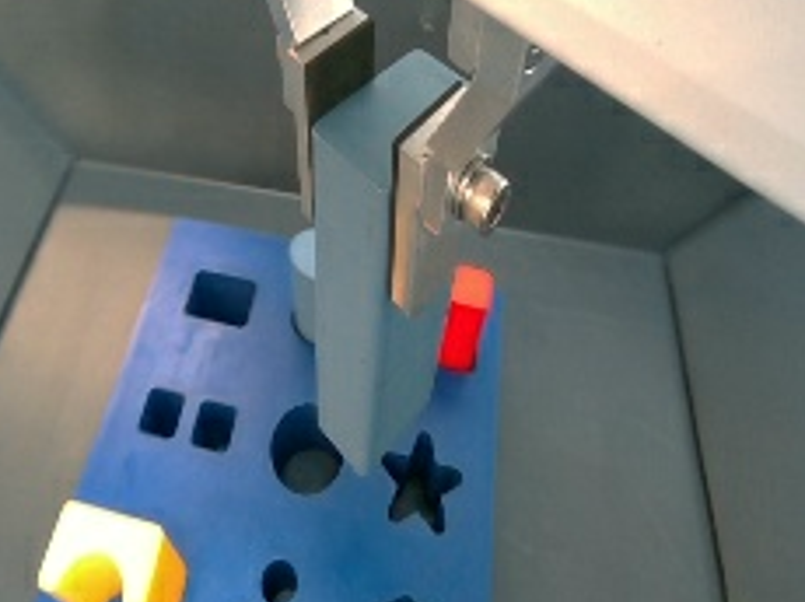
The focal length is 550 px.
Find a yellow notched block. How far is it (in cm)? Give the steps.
Pixel: (96, 554)
Edges: (46, 550), (184, 590)
Size in pixels = sqrt((184 - 46)^2 + (590 - 550)^2) = 144 px
Actual size ≈ 6.5 cm
Distance from the camera = focal length * actual size / size in pixels = 550 * 6.5 / 144 = 24.8 cm
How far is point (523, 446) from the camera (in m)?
0.371
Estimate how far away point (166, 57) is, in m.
0.414
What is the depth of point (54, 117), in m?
0.452
